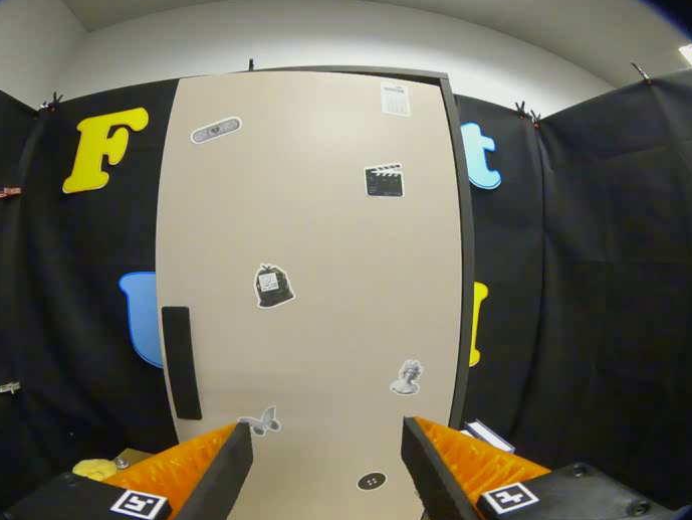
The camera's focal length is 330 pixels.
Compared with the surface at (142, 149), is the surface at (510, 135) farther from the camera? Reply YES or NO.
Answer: YES
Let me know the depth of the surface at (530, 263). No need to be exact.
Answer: Estimated at 103 cm.
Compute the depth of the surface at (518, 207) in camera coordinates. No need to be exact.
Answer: The depth is 105 cm.
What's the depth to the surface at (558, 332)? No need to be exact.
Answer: Around 94 cm.
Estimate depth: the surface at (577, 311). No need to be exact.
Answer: It's 88 cm away.
